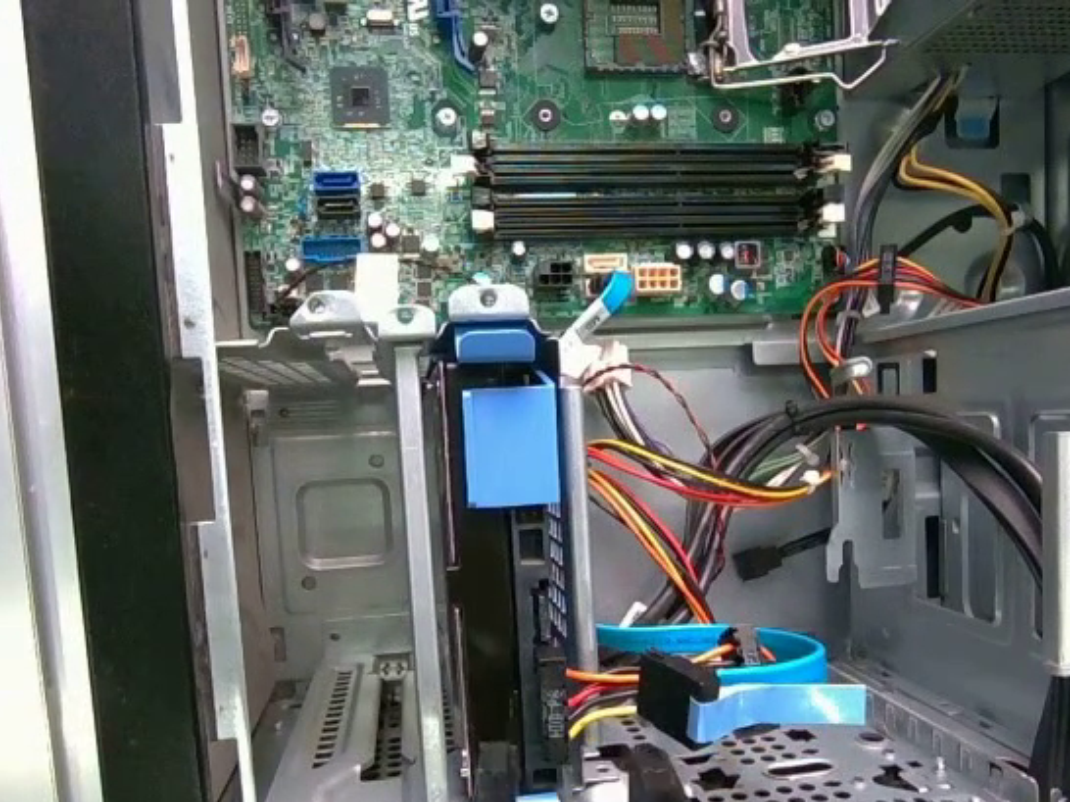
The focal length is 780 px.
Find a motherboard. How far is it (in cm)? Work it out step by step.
Pixel: (535, 146)
Endpoints: (234, 164), (826, 153)
Apparent size = sqrt((826 - 234)^2 + (164 - 153)^2) = 592 px
True size ≈ 23.3 cm
Distance from the camera = focal length * true size / apparent size = 780 * 23.3 / 592 = 30.7 cm
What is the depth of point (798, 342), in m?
0.334
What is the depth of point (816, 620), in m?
0.356
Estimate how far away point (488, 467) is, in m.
0.171
